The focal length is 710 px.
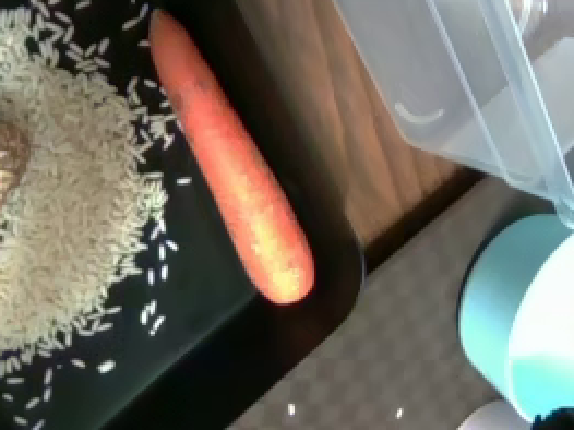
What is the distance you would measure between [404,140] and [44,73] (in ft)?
0.601

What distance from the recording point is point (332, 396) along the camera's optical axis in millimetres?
379

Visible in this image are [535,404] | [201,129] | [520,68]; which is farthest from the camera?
[535,404]

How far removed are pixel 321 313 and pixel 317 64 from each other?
0.109 m

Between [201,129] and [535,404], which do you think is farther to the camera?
[535,404]

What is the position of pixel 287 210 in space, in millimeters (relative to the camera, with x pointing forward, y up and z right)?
(295, 2, -1)

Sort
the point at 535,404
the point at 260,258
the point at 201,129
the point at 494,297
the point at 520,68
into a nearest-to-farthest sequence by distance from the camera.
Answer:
the point at 520,68, the point at 201,129, the point at 260,258, the point at 494,297, the point at 535,404

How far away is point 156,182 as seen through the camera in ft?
0.928

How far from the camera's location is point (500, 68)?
0.812 ft

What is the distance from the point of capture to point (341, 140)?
13.20 inches

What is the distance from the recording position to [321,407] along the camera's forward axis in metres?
0.377

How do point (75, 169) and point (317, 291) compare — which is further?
point (317, 291)

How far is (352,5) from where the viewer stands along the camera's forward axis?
0.297m

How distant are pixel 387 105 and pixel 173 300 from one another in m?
0.134

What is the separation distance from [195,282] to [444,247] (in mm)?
150

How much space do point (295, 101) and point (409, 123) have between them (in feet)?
0.190

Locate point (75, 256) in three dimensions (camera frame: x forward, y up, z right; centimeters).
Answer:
(27.1, -1.6, -8.3)

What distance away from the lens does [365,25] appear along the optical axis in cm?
30.1

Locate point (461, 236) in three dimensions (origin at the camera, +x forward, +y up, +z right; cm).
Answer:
(40.0, -1.1, 9.3)

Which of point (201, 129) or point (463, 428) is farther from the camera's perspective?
point (463, 428)

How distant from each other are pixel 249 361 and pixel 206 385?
2.2cm

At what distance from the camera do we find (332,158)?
0.336m

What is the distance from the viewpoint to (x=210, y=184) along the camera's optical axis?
0.937 feet
